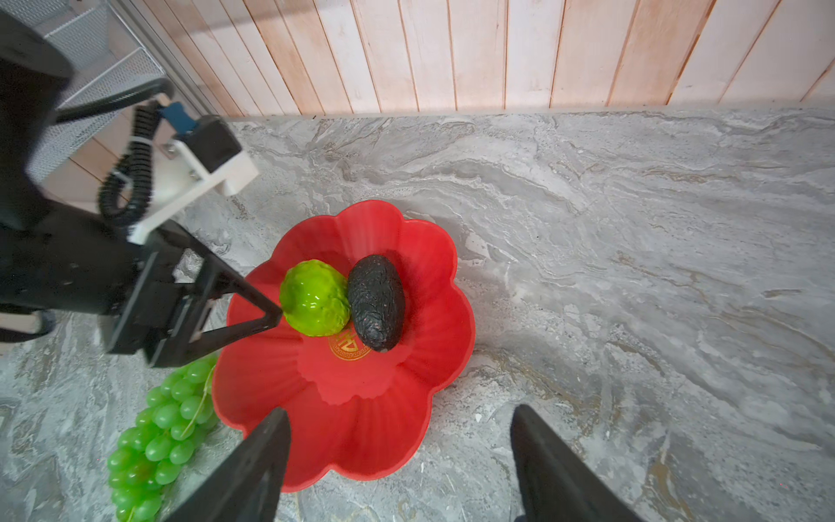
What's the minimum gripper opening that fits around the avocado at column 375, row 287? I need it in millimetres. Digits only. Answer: 50
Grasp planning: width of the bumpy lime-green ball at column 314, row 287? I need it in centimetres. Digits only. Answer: 6.3
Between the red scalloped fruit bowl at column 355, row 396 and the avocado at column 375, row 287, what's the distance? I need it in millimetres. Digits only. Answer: 99
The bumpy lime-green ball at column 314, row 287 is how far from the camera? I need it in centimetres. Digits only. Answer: 27.3
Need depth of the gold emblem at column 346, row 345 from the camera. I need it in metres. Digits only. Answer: 0.305
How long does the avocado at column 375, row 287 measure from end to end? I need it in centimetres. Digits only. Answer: 8.5
